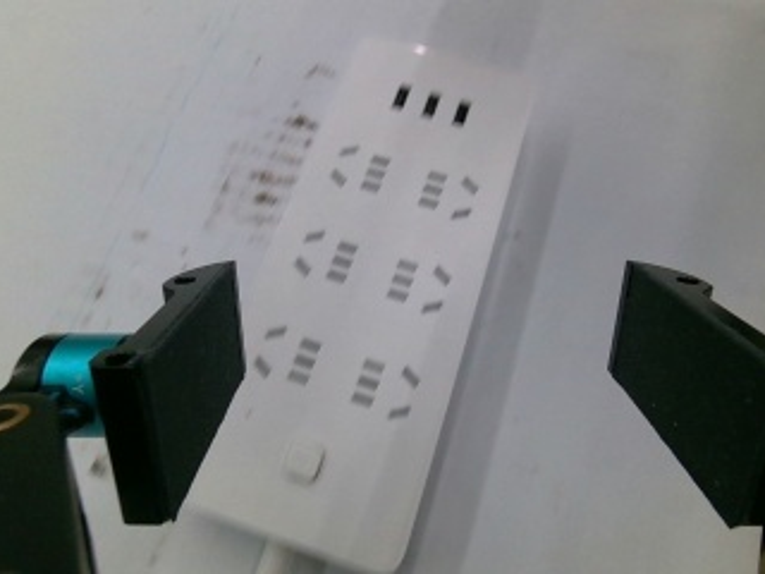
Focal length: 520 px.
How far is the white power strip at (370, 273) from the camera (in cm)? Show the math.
True size ≈ 21.2 cm
Endpoints: (292, 545), (434, 53)
Size in the image = √((434 − 292)² + (545 − 53)²) = 512 px
Depth = focal length × true size / size in the image = 520 × 21.2 / 512 = 21.5 cm
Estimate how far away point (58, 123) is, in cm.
26.4
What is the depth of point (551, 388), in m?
0.22
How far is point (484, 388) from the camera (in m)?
0.22
